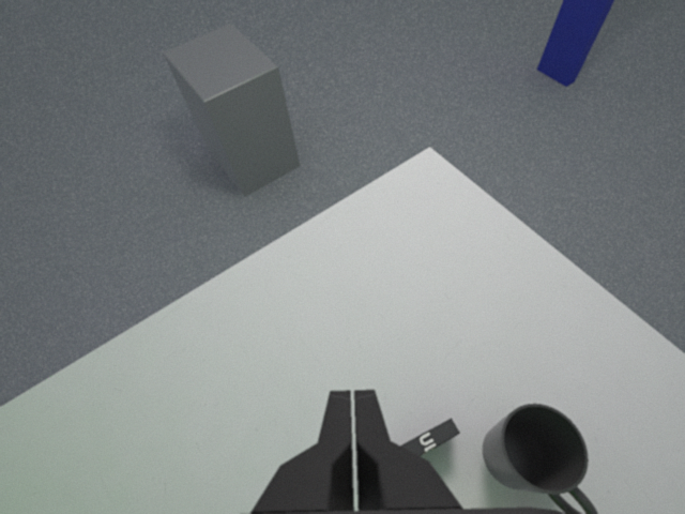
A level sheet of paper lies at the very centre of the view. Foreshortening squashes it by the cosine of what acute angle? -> approx. 31 deg
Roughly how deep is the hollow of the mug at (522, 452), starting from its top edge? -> approx. 90 mm
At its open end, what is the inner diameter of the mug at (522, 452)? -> approx. 69 mm
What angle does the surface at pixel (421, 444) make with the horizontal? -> approx. 0 deg
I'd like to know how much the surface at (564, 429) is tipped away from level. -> approx. 88 deg
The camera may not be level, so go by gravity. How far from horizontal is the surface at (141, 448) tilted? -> approx. 0 deg
